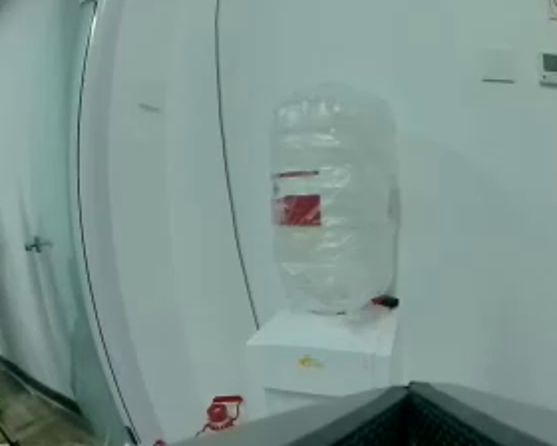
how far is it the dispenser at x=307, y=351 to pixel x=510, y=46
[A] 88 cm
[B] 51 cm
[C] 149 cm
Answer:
A
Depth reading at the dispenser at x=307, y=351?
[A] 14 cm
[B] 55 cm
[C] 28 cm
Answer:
B
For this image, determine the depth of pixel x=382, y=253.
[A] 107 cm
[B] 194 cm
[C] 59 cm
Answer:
C
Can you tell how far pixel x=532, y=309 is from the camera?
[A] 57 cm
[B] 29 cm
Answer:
A
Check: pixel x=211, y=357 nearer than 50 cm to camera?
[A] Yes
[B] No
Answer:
B
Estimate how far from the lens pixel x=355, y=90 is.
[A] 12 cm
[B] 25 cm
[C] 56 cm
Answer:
C
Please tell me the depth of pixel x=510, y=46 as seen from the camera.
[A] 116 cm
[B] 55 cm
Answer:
B
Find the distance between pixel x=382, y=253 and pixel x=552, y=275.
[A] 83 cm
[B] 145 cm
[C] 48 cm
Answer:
C
